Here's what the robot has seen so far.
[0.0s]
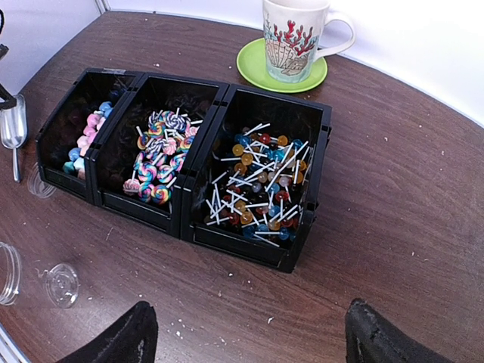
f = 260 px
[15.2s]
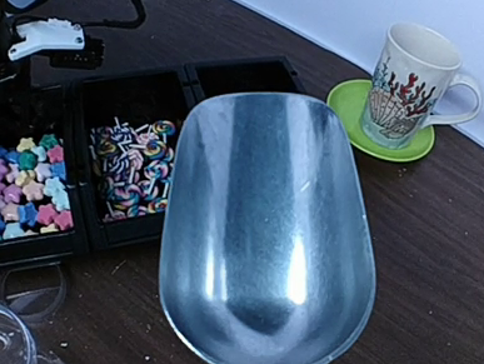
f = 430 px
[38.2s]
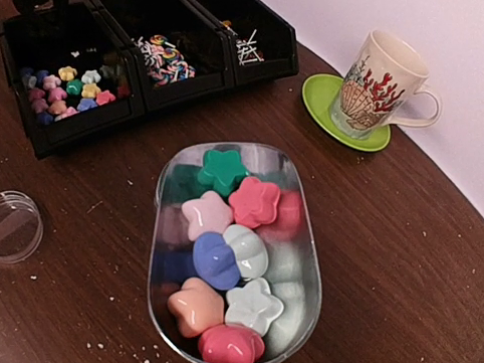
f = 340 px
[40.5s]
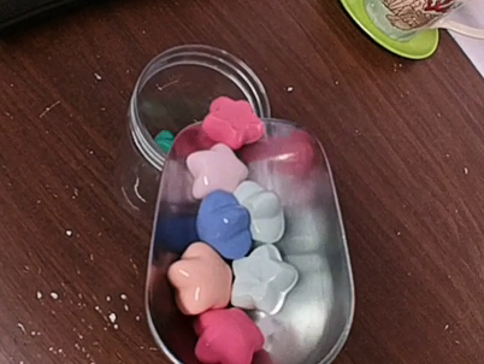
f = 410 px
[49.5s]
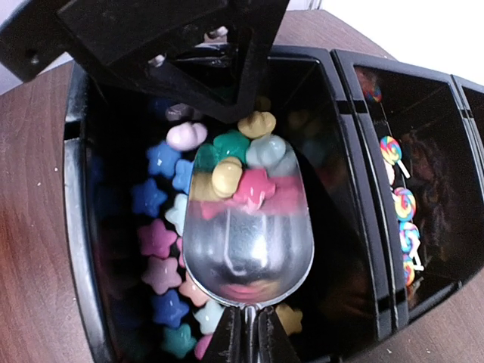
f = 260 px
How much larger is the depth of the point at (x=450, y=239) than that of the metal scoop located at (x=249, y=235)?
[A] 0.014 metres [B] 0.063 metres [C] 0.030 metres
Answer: C
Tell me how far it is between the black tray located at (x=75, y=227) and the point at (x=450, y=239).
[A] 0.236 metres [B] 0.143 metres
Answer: A
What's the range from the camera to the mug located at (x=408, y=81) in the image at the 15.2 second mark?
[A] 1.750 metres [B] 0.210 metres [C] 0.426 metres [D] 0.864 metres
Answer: C
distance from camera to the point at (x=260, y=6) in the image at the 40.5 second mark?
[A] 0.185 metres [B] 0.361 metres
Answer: B
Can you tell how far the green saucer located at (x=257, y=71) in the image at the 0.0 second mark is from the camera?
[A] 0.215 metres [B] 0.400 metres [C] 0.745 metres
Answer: B
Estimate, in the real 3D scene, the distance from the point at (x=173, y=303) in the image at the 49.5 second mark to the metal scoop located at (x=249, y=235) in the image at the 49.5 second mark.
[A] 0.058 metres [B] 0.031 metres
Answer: A
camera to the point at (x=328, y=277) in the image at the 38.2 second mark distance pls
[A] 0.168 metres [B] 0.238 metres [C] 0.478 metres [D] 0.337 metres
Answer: D
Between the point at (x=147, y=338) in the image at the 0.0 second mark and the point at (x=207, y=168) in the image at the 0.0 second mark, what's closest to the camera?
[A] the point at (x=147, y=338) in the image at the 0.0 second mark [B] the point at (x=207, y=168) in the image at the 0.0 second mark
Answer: A
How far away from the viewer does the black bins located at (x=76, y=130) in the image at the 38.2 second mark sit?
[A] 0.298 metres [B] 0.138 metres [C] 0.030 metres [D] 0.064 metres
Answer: A
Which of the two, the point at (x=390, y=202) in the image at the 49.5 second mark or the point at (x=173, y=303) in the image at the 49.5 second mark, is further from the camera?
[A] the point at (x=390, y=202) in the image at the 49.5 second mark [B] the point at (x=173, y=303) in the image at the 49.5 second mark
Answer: B
